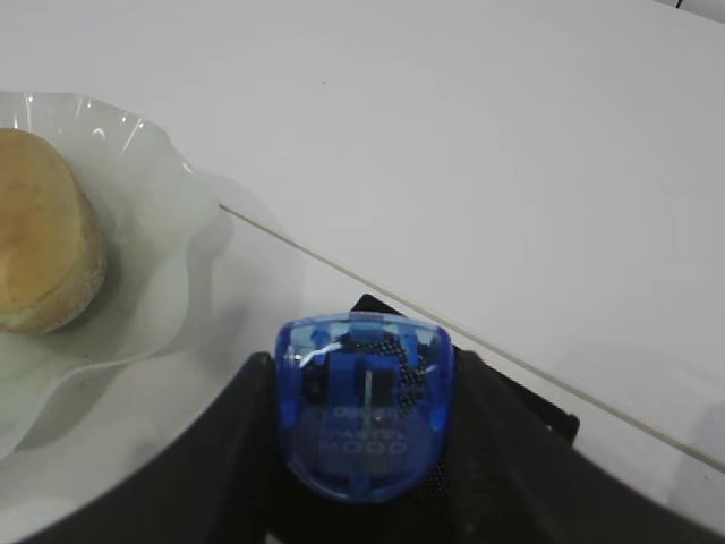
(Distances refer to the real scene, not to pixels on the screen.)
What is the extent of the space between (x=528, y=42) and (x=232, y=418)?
0.538 metres

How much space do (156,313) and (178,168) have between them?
0.279ft

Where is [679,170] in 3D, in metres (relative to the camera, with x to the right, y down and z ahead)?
(0.239, -0.061, 0.427)

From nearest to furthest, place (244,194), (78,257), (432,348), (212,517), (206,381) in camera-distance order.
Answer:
(212,517) < (432,348) < (78,257) < (206,381) < (244,194)

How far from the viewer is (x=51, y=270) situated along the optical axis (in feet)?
0.762

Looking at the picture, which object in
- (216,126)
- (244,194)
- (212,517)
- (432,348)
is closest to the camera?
(212,517)

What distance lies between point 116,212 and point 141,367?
0.093 metres

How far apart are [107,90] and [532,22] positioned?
41.0 cm

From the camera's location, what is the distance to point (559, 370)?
297mm

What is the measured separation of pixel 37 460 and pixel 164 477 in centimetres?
20.9

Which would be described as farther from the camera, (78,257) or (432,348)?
(78,257)

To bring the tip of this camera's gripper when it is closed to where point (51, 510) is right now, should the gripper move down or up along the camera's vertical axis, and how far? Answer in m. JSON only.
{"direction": "down", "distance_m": 0.079}

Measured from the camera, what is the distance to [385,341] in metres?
0.111

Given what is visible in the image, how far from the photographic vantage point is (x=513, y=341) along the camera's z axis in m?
0.307

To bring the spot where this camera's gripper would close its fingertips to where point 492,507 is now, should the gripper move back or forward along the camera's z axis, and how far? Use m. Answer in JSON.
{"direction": "back", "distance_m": 0.039}

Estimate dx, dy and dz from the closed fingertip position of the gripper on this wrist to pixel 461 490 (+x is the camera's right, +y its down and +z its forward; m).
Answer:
(0.019, 0.018, -0.019)

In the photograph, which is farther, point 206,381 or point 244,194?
point 244,194

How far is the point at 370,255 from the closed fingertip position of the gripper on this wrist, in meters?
0.217

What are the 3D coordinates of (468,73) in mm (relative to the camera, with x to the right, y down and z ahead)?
(92, -157, 493)

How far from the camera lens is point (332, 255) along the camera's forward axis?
0.334 meters

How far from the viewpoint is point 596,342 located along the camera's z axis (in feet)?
1.022

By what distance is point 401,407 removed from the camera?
110 millimetres

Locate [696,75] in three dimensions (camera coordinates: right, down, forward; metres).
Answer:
(0.313, -0.165, 0.529)

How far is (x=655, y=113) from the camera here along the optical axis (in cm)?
47.8

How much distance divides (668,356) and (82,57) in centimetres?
46.4

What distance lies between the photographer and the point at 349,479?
0.377ft
